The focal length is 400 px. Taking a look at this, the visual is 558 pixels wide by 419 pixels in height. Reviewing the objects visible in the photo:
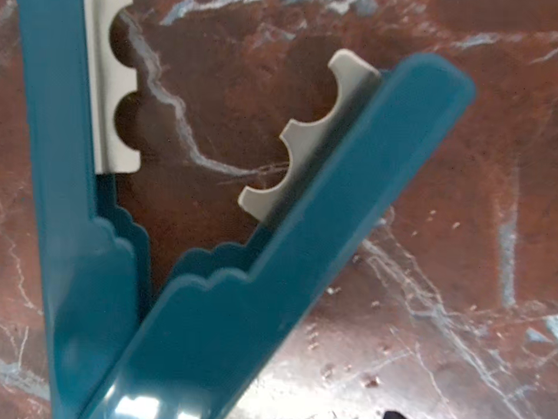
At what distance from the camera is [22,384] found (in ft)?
0.378

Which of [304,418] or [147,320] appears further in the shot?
[304,418]

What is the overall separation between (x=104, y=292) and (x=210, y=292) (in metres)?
0.027

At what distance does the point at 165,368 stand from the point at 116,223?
0.036 m

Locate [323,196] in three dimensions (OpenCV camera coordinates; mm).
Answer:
(9, -3, 91)

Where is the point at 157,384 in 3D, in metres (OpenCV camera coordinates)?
(-0.030, 0.040, 0.093)

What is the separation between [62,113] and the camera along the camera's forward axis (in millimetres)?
85

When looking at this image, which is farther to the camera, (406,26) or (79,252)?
(406,26)

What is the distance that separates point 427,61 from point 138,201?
7.7cm

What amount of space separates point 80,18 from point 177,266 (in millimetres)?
64

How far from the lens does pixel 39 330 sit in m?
0.113

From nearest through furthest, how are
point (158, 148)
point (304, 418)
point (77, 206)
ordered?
point (77, 206)
point (158, 148)
point (304, 418)

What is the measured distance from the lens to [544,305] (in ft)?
0.436

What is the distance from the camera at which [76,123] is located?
0.086m

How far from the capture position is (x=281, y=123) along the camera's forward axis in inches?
4.45

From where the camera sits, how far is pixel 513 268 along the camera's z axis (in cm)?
13.0

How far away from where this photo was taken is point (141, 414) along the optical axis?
94 mm

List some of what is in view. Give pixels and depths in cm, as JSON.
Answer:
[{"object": "red marble worktop", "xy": [474, 410], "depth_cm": 13.7}, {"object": "glossy teal pruning plier", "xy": [167, 326], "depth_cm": 9.1}]
